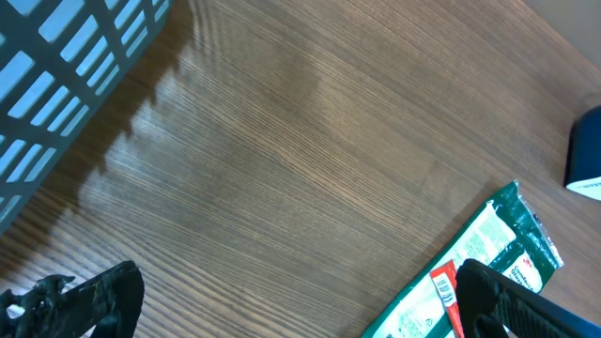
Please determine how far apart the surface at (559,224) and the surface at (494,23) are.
282 mm
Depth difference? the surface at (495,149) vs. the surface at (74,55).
202 mm
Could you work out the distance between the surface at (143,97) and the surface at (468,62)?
376 mm
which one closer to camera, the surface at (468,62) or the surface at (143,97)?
the surface at (143,97)
